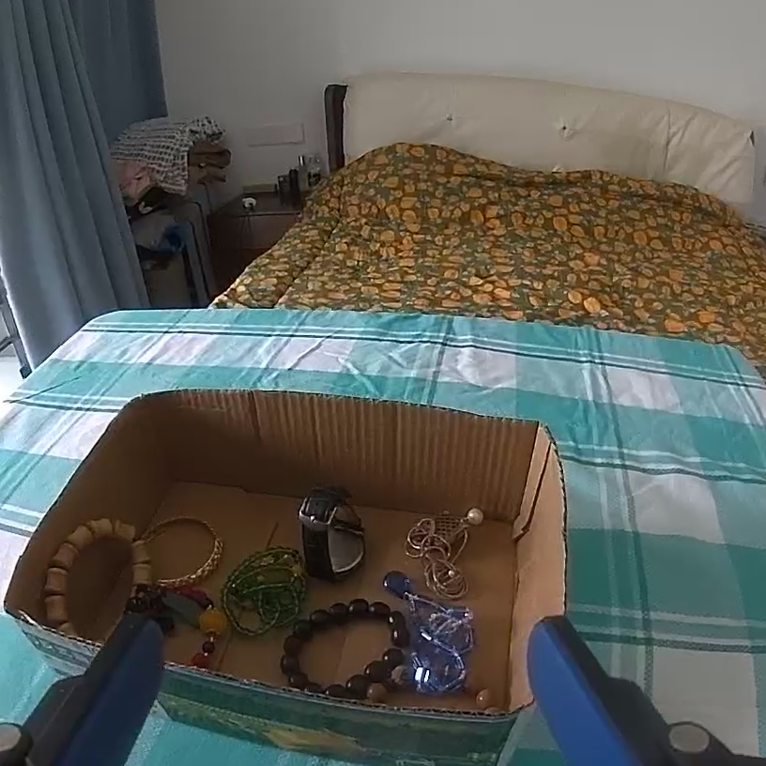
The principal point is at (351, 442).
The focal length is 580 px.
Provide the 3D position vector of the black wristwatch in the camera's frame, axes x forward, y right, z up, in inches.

(13.7, -0.3, -1.4)

